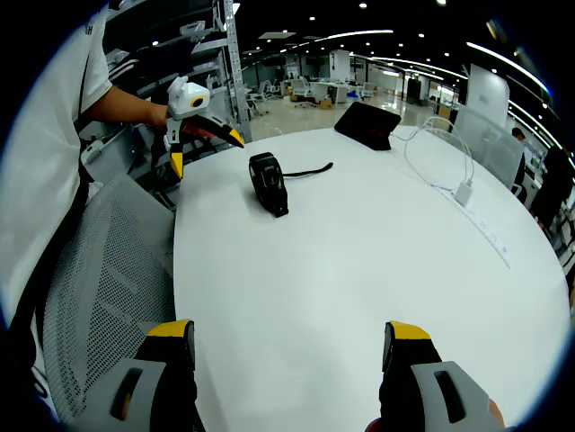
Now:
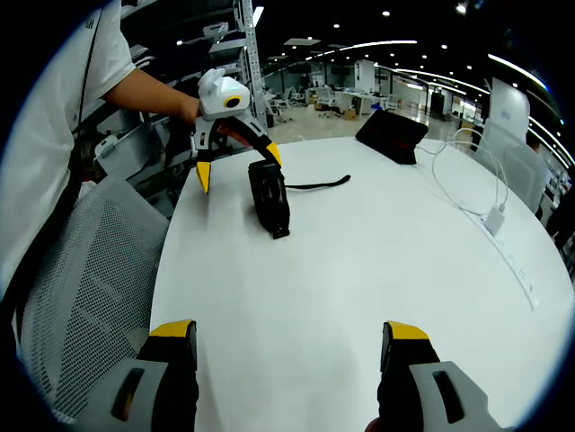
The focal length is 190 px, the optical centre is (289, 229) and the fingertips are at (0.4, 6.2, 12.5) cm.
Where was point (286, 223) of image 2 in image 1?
[285, 204]
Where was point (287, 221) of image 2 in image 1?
[285, 203]
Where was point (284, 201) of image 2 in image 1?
[282, 186]
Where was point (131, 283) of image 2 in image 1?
[146, 274]
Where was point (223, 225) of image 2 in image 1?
[226, 210]
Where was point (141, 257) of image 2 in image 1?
[154, 249]
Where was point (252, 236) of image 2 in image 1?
[255, 217]
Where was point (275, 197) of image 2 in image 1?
[276, 183]
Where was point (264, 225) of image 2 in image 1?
[266, 207]
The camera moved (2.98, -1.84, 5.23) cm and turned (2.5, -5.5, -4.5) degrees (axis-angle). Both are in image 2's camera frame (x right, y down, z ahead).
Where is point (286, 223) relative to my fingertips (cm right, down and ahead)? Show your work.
Match in image 1: (285, 204)
Lens distortion: small
With the camera's turn undone = (285, 204) rotated by (-2.5, 5.5, 4.5) degrees = (305, 213)
Shift in x = 305 - 286 = 19 px
Pixels from centre = 305 - 289 = 16 px
Depth = (focal length * move right - pixels from centre * move ahead) / shift = (190 * 2.98 - 16 * 5.23) / 19 = (566.2 - 83.68) / 19 = 482.52 / 19 = 25.4 cm
Right of the camera = (x - centre x) * depth / focal length = (286 - 289) * 25.4 / 190 = -0.4 cm
Down from the camera = (y - centre y) * depth / focal length = (223 - 229) * 25.4 / 190 = -0.8 cm
Offset = (right, down, depth) - fingertips = (-0.4, -0.8, 25.4) - (0.4, 6.2, 12.5) = (-0.8, -7.0, 12.9) cm
Is that point where the fingertips would close? no
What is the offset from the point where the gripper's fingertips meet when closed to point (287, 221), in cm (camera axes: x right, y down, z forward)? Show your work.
Match in image 1: (285, 203)
Lens distortion: small
With the camera's turn undone = (285, 203) rotated by (-2.5, 5.5, 4.5) degrees = (305, 212)
Shift in x = 305 - 287 = 18 px
Pixels from centre = 305 - 289 = 16 px
Depth = (focal length * move right - pixels from centre * move ahead) / shift = (190 * 2.98 - 16 * 5.23) / 18 = (566.2 - 83.68) / 18 = 482.52 / 18 = 26.8 cm
Right of the camera ~ -0.4 cm
Down from the camera ~ -1.0 cm
Offset = (right, down, depth) - fingertips = (-0.4, -1.0, 26.8) - (0.4, 6.2, 12.5) = (-0.8, -7.2, 14.3) cm
Is that point where the fingertips would close? no
